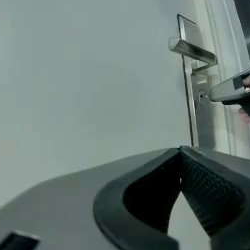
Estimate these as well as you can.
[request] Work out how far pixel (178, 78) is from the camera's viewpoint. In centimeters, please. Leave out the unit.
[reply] 26.9
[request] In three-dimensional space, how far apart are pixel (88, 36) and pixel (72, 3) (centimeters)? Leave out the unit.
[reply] 5.6
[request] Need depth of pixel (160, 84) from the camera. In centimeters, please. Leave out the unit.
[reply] 25.0
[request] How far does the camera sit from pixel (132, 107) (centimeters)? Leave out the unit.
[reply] 22.7
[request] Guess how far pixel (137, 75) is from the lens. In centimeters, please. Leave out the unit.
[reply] 23.0
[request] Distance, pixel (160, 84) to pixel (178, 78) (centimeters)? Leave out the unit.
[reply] 4.9
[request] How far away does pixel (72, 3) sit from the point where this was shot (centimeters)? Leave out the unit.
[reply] 17.6
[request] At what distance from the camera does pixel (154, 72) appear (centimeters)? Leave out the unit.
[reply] 24.4
